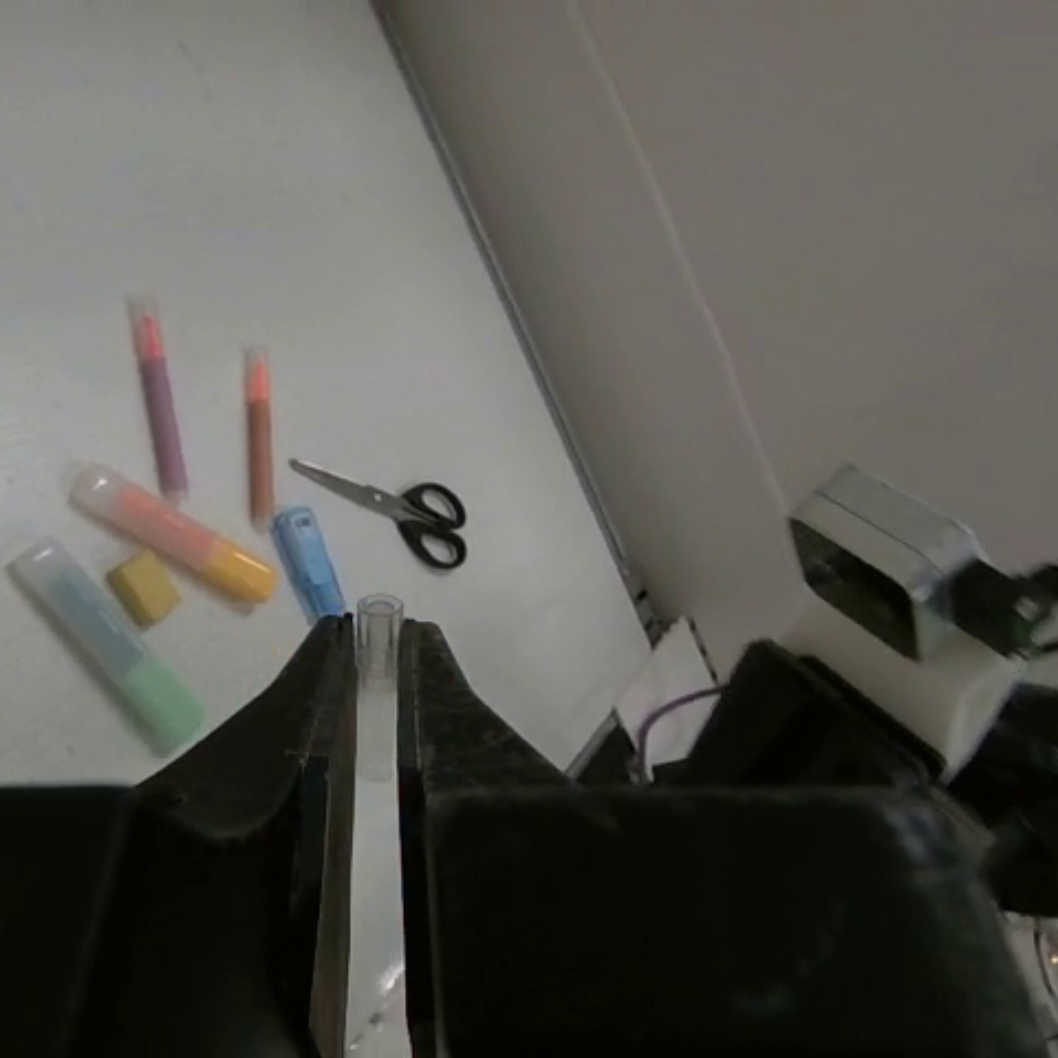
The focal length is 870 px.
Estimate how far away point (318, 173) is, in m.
0.64
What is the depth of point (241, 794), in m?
0.07
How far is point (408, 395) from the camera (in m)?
0.65
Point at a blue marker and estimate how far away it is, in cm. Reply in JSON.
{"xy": [296, 534], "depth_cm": 50.7}
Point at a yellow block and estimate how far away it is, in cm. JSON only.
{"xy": [139, 583], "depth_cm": 42.3}
